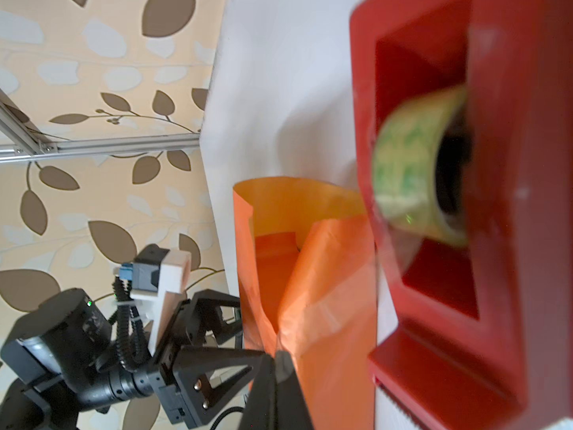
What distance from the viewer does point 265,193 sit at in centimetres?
28.8

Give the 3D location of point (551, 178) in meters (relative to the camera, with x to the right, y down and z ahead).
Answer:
(0.062, -0.008, 0.065)

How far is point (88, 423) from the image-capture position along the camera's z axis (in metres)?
0.626

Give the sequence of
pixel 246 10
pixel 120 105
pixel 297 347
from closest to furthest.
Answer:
pixel 297 347 → pixel 246 10 → pixel 120 105

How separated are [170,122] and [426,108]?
2.552 feet

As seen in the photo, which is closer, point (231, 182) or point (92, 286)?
point (231, 182)

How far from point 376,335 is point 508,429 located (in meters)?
0.124

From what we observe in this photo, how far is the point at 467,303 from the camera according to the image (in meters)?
0.093

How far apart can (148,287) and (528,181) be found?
26.2cm

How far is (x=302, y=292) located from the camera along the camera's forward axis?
16.9cm

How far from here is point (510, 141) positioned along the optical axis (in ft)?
0.205

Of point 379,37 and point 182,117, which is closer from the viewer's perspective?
point 379,37

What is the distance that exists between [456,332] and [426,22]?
95mm

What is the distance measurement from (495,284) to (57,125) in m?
0.843

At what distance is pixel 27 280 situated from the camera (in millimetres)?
628

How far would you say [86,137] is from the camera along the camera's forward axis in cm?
69.7

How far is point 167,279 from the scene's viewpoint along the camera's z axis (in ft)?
0.775

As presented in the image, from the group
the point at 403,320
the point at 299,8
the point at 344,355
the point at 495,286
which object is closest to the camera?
the point at 495,286

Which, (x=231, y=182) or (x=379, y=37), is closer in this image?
(x=379, y=37)

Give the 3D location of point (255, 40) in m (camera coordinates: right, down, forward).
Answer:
(-0.039, -0.200, 0.323)

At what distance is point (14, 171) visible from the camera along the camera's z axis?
655 millimetres

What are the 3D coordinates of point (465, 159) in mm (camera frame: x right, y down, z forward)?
(46, -14, 71)

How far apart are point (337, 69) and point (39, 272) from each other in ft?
2.719
